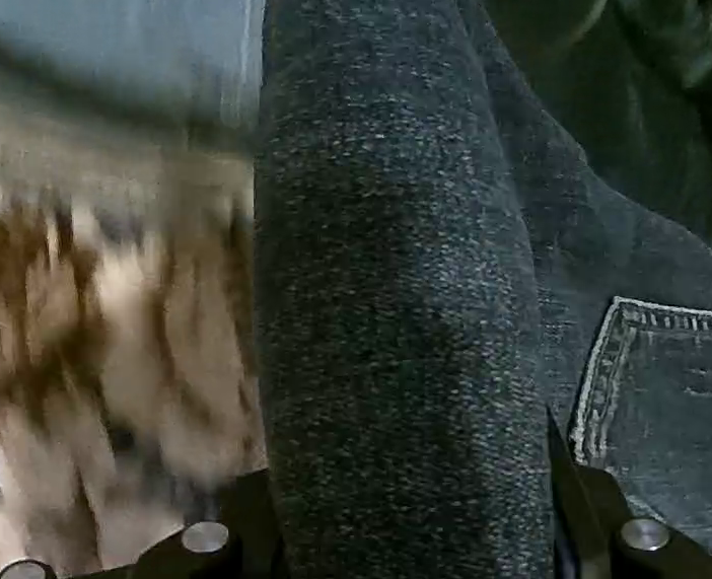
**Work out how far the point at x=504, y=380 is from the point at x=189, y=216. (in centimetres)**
Around 41.4 centimetres.

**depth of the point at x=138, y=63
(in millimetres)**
Close to 293 millimetres.

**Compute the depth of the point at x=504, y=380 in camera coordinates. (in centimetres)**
About 8.8 centimetres.

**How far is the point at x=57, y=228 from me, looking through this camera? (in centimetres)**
Looks like 40.2 centimetres.

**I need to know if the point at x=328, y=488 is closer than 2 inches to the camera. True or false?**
false

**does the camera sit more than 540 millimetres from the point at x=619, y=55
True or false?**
true

